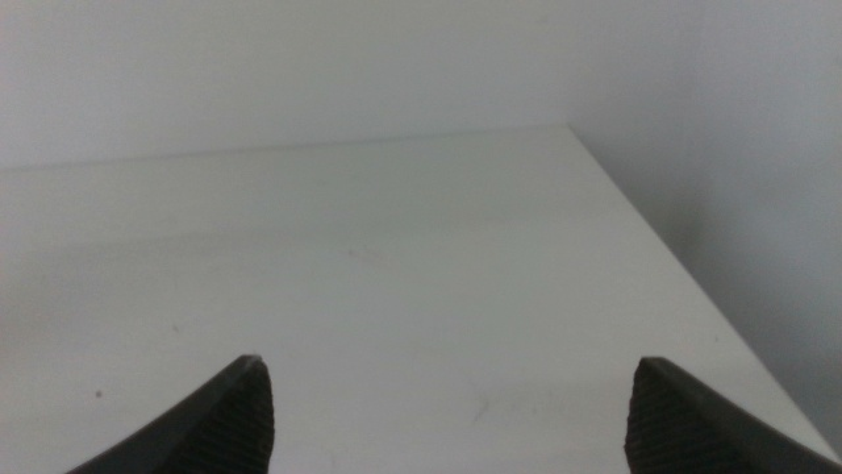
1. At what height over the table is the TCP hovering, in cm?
The tips are 15.3 cm up.
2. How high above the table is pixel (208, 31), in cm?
It's 12.4 cm up.
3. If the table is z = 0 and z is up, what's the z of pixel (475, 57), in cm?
Its height is 7.9 cm.
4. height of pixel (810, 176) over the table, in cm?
Its height is 1.7 cm.
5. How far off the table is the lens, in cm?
It's 24.3 cm up.
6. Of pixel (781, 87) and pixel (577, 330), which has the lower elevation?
It's pixel (577, 330).
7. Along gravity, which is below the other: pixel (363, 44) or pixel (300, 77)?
It's pixel (300, 77).
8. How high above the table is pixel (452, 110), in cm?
Its height is 2.7 cm.
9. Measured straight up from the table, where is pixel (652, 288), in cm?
It's 0.0 cm up.
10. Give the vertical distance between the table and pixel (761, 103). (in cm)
Its height is 5.0 cm.
